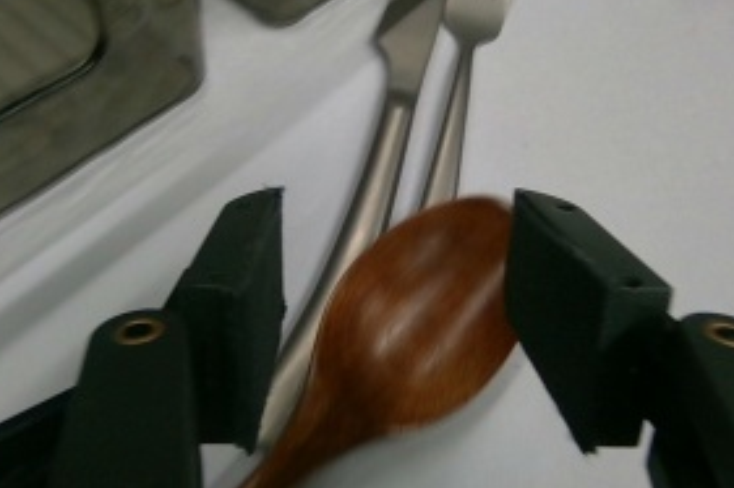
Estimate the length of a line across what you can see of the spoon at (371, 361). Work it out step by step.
Actual size ≈ 3.1 cm
Edge pixels: (318, 333), (457, 406)
Apparent size = √((457 - 318)² + (406 - 333)²) = 157 px
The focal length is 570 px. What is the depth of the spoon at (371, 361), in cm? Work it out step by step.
Distance from the camera = focal length × actual size / apparent size = 570 × 3.1 / 157 = 11.3 cm
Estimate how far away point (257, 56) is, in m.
0.195
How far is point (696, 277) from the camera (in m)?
0.171
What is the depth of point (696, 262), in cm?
17.4
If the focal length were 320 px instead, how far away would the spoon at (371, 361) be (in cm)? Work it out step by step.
Distance from the camera = focal length × actual size / apparent size = 320 × 3.1 / 157 = 6.3 cm
